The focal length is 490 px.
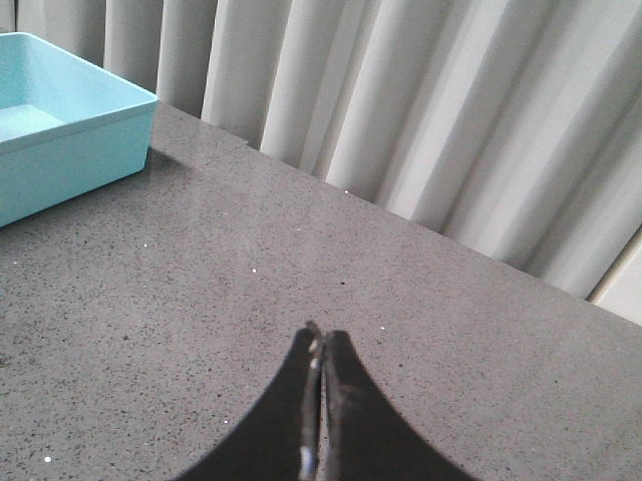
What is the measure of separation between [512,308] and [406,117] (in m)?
0.298

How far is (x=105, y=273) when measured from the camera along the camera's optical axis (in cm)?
48.9

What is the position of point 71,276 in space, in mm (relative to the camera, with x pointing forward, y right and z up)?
(475, -243, -44)

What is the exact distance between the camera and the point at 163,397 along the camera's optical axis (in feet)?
1.295

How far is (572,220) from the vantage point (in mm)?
678

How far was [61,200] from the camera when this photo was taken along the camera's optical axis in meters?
0.553

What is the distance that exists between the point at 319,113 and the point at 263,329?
1.285 feet

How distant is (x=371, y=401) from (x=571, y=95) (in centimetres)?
60.8

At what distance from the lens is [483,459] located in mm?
425

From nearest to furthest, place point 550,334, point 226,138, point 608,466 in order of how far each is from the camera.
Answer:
point 608,466 < point 550,334 < point 226,138

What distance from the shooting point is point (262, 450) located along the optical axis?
68mm

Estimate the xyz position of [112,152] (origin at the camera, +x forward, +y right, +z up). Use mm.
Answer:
(587, -252, 92)

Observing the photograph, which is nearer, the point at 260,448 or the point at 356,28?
the point at 260,448

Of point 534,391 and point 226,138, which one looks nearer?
point 534,391

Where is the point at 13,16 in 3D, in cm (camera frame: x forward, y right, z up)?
(92.2, -58.2, 39.9)

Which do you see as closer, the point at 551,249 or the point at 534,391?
the point at 534,391

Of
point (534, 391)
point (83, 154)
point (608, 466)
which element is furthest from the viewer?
point (83, 154)

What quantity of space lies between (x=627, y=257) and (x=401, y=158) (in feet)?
1.072

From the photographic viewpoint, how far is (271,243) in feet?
1.970

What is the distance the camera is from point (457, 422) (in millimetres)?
450

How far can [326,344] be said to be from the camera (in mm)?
104

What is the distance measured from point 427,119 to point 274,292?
1.085 feet

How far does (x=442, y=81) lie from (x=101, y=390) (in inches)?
20.89
